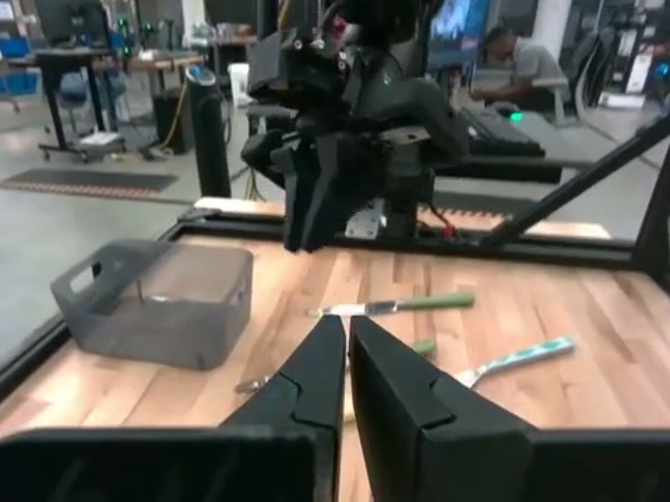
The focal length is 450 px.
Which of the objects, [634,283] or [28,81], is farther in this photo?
[28,81]

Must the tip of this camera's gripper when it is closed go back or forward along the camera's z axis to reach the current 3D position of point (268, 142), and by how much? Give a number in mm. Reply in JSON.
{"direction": "forward", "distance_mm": 248}

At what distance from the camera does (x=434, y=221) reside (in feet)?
2.683

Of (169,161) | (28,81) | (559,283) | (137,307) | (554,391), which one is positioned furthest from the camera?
(28,81)

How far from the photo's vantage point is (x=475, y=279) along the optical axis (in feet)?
2.145

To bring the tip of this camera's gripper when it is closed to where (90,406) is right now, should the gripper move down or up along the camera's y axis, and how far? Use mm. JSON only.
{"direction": "down", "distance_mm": 128}

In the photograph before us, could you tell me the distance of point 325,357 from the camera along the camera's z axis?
0.080 meters

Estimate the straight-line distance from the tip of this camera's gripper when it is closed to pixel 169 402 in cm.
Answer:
37.3

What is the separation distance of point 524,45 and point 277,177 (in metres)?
3.743

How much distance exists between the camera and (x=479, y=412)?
6.2cm

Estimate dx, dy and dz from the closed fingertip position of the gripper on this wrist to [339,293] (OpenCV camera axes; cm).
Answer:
(0.3, 3.7, 49.9)

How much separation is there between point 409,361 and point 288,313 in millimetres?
493

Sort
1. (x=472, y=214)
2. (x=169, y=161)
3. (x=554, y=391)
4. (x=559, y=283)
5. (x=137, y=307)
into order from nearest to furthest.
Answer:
(x=554, y=391)
(x=137, y=307)
(x=559, y=283)
(x=472, y=214)
(x=169, y=161)

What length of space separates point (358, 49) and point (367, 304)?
1.094 ft

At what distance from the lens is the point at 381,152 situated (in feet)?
0.992

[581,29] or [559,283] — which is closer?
[559,283]

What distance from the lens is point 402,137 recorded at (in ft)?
0.942

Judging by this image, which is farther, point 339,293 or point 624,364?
point 339,293

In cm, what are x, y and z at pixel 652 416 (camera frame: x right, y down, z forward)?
(29.1, 15.2, 43.0)

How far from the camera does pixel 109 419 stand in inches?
15.72

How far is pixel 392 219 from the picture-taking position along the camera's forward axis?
725 millimetres

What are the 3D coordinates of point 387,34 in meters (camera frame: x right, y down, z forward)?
(0.038, -0.158, 0.333)

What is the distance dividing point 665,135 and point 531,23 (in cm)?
442.9

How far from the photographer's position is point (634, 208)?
3.137 metres

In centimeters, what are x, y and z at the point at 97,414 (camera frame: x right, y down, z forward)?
(-22.2, 15.3, 40.4)

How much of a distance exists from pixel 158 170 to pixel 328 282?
381.5 centimetres

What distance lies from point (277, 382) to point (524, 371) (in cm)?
46.9
